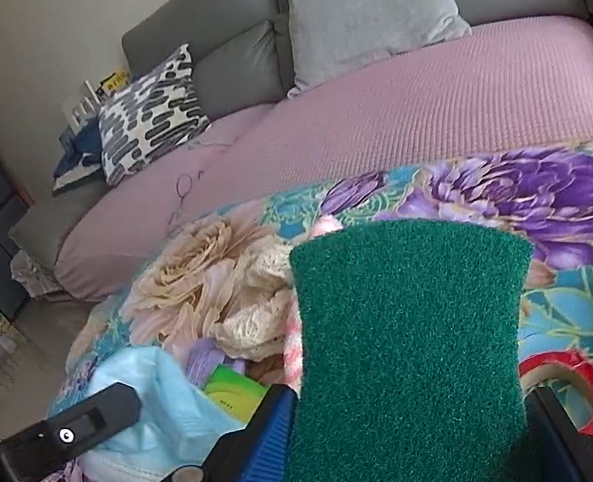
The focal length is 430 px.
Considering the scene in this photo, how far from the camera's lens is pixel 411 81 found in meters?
0.604

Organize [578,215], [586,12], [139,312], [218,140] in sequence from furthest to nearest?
[218,140]
[586,12]
[139,312]
[578,215]

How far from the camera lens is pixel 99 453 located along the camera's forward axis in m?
0.153

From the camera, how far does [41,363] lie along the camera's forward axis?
252.9cm

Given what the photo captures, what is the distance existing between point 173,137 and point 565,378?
1.205 m

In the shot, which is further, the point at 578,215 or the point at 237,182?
the point at 237,182

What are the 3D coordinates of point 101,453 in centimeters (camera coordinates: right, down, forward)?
(-8.7, 8.3, 15.3)

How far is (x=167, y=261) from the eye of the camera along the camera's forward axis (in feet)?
1.847

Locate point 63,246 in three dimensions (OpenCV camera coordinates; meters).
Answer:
(-0.810, 0.002, 1.333)

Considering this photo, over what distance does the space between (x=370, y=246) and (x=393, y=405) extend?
4.5 centimetres

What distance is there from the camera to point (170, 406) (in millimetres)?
153

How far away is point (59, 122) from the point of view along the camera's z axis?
2.260m

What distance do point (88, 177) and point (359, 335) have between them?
5.101 ft

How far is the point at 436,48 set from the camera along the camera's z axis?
2.259 ft

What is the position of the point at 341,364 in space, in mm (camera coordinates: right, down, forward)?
(11, 32, 108)

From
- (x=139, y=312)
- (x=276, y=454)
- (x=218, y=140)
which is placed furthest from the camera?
(x=218, y=140)

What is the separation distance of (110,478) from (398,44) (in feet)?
2.629

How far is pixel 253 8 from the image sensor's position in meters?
1.168

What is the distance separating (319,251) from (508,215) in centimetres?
22.2

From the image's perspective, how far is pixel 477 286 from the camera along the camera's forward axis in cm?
11.1

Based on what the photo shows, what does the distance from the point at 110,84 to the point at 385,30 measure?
1.545 meters

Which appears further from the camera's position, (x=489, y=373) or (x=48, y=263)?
(x=48, y=263)

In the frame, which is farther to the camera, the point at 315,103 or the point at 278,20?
the point at 278,20
